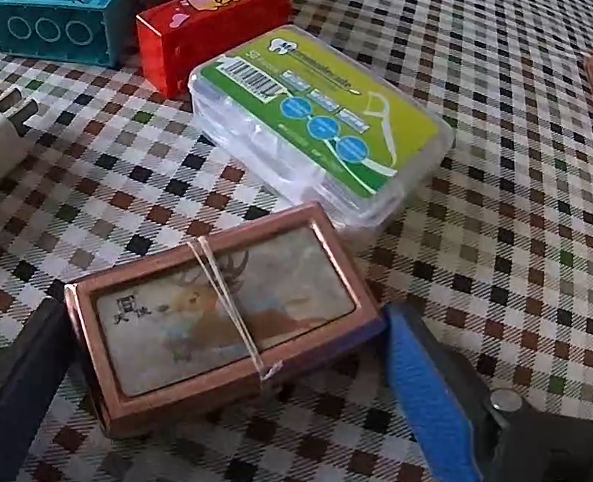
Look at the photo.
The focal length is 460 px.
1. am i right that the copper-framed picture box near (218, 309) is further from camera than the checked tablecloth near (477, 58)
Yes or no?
no
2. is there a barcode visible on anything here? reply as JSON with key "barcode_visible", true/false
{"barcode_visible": true}
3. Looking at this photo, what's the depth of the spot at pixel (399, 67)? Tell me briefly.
I'd say 20.0 cm.
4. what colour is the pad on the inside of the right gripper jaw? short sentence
The pad on the right jaw is blue.
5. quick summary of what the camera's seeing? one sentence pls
A gripper's jaws are on either side of a copper-framed box tied with string, with a clear plastic case and some colourful blocks behind it on a checked cloth.
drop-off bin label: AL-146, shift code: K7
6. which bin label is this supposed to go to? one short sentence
It should go to bin AL-146.
